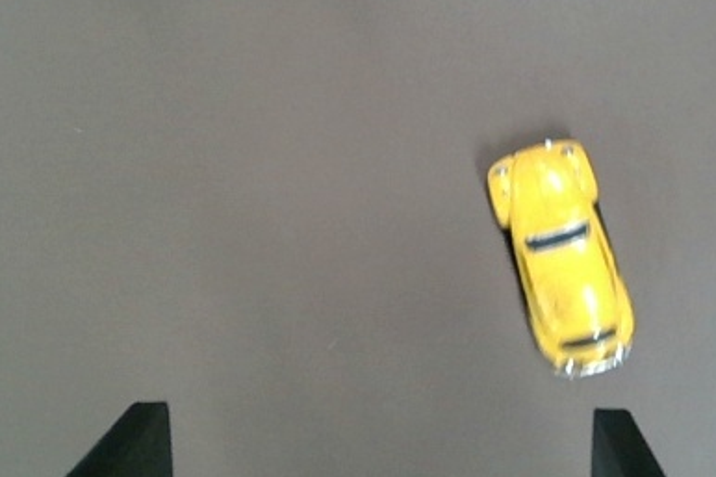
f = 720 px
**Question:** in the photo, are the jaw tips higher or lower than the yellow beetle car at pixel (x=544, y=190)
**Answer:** Lower.

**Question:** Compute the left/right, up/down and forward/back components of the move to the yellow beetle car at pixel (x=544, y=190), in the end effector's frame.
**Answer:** Right 0.059 m, up 0.030 m and forward 0.151 m.

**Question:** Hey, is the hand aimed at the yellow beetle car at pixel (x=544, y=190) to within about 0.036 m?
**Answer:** No.

